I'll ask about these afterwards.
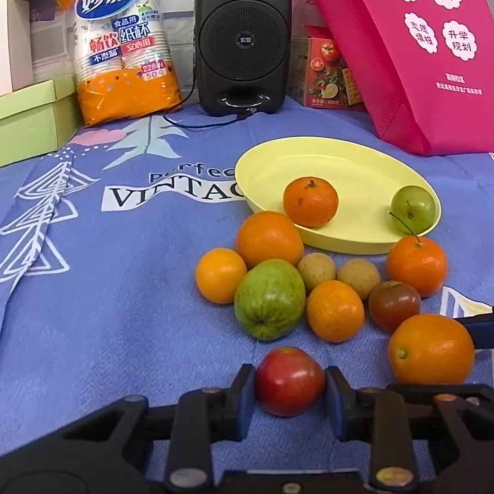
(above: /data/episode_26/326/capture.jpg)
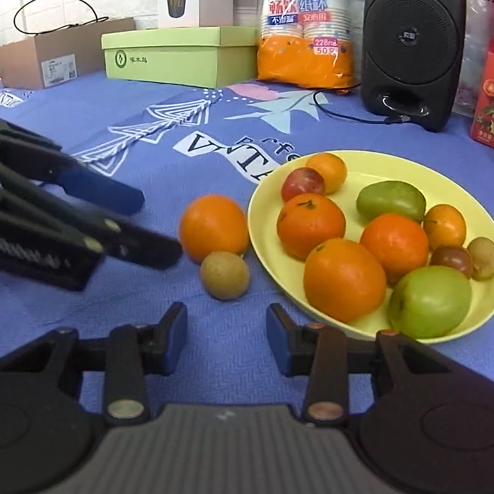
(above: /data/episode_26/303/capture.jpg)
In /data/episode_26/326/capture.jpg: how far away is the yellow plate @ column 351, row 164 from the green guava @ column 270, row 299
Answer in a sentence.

Taking depth into account, the green guava @ column 270, row 299 and the yellow plate @ column 351, row 164 are 25.5 cm apart.

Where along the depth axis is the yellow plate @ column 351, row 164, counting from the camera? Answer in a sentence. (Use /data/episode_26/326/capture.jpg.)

Seen from the camera, the yellow plate @ column 351, row 164 lies at a depth of 37.8 cm.

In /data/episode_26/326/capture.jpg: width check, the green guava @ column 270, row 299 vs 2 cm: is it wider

yes

